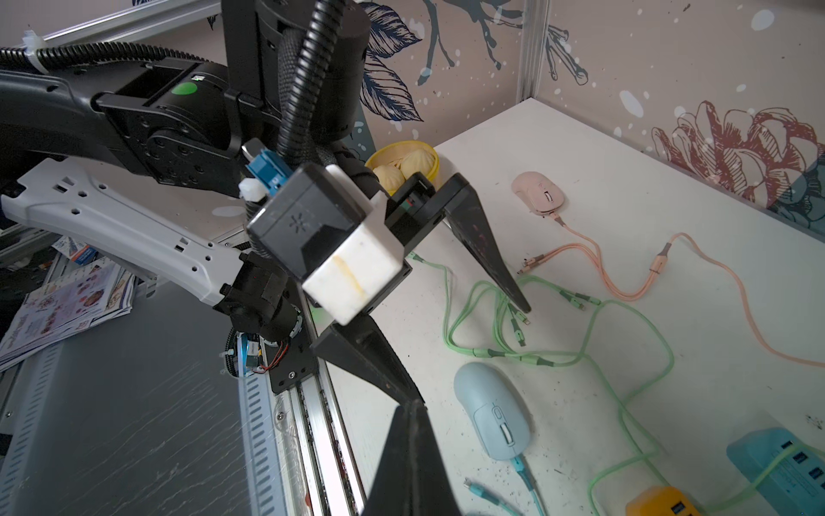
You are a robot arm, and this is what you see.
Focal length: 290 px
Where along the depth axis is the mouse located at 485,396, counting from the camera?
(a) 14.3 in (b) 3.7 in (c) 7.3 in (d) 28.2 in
(a) 14.3 in
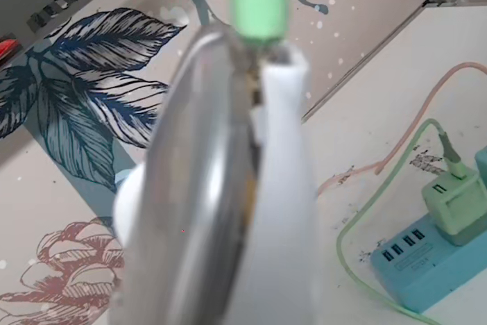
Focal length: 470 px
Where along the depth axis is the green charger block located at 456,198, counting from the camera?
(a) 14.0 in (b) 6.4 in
(a) 14.0 in
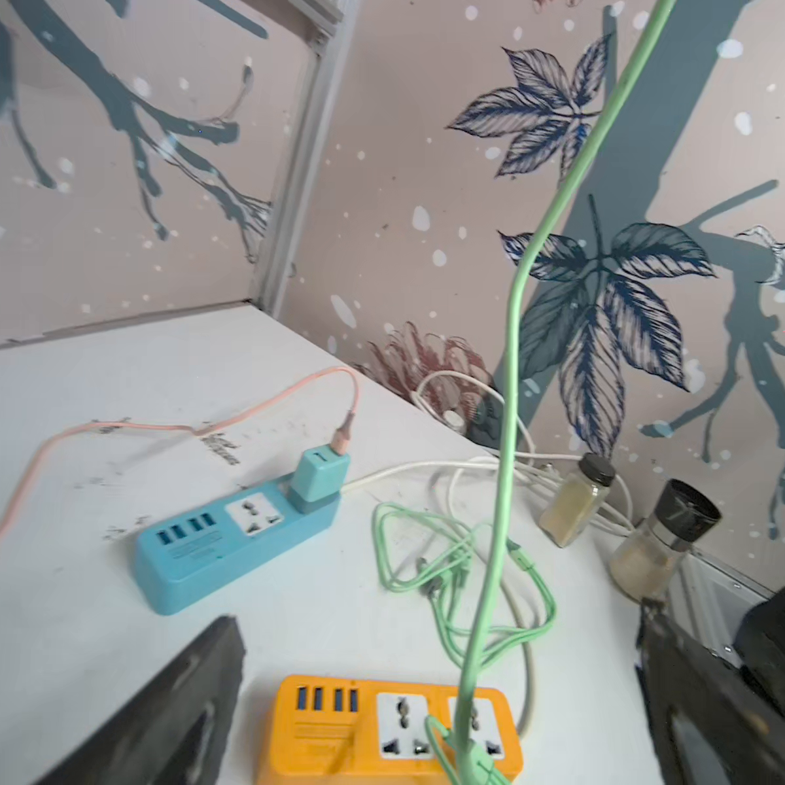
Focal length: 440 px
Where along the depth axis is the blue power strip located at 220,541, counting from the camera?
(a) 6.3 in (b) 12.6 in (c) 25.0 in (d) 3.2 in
(b) 12.6 in
